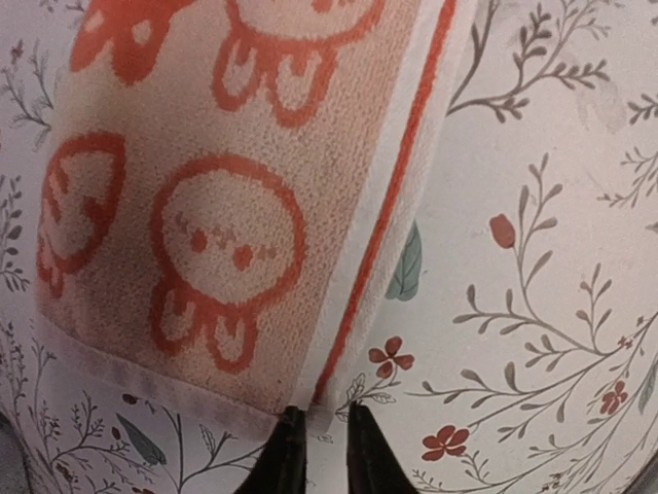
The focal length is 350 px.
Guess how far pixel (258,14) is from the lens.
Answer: 9.0 centimeters.
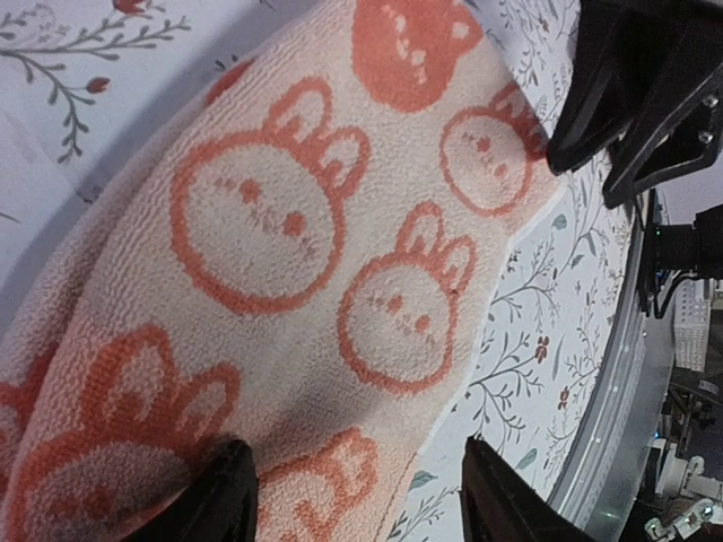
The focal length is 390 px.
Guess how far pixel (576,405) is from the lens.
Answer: 25.7 centimeters.
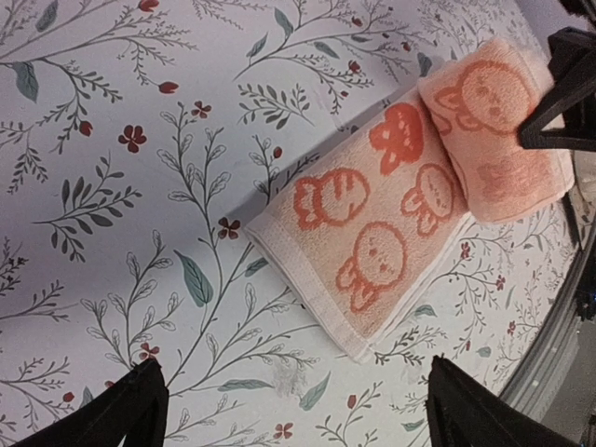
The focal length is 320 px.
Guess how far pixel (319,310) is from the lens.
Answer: 18.5 centimeters.
